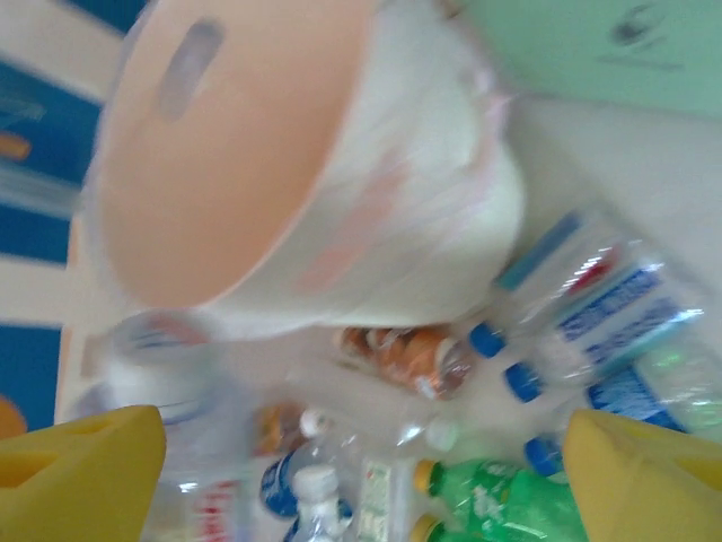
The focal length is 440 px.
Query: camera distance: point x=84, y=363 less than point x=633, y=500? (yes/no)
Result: No.
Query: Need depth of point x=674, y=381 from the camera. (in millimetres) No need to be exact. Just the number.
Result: 298
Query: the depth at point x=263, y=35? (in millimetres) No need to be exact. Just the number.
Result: 326
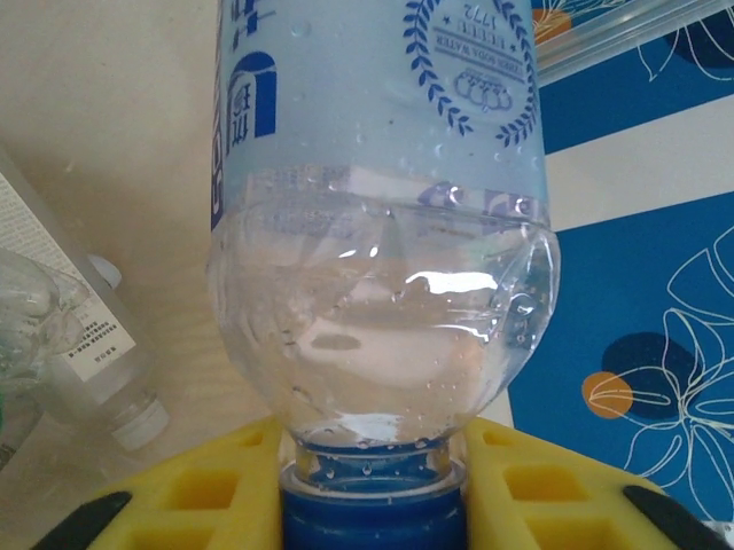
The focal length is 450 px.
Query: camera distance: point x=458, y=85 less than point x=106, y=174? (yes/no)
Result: Yes.
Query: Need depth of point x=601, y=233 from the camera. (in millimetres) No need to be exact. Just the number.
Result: 598
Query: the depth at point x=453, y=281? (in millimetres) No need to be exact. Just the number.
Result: 71
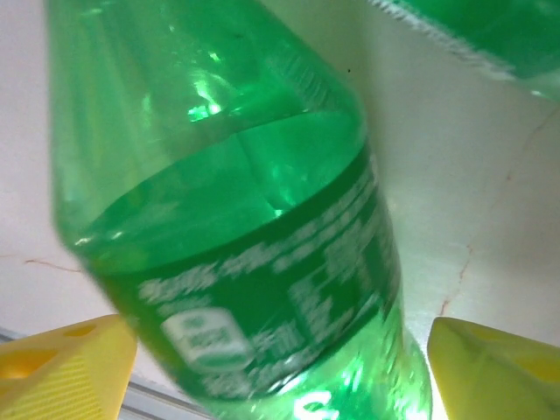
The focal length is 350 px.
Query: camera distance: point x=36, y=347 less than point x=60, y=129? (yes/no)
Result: Yes.
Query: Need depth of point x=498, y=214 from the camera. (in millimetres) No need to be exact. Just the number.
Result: 96
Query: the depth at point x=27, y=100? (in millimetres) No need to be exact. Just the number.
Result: 105
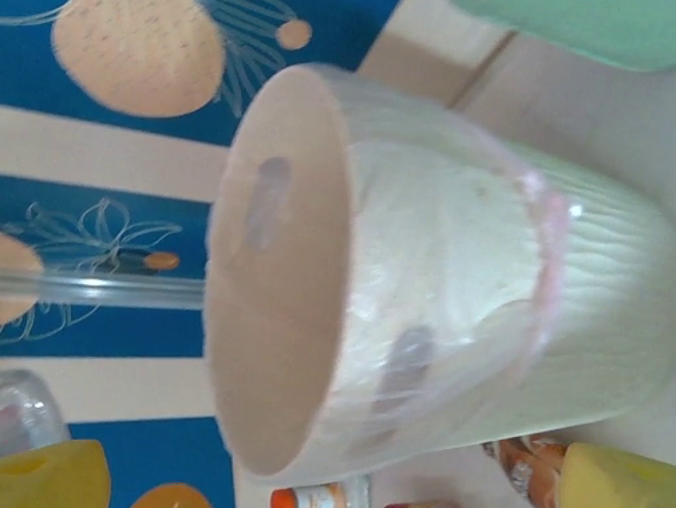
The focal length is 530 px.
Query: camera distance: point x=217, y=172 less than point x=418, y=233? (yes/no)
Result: No.
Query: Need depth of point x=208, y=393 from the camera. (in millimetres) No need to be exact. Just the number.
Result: 933
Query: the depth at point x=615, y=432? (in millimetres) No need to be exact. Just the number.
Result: 425
